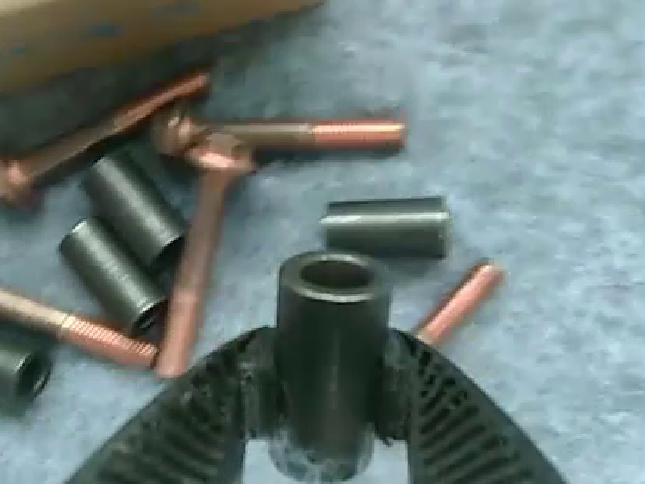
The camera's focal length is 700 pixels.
Guess how far pixel (552, 42) is from the lens. Round it. -> 20 cm
Depth order question: does the outlying sleeve at (385, 226) come after the gripped sleeve at (334, 308) going away from the camera? True or false? -> true
what depth is pixel (67, 405) at
Round it. -> 23 cm
How far back from the lens is pixel (619, 237)? Round it. -> 19 cm
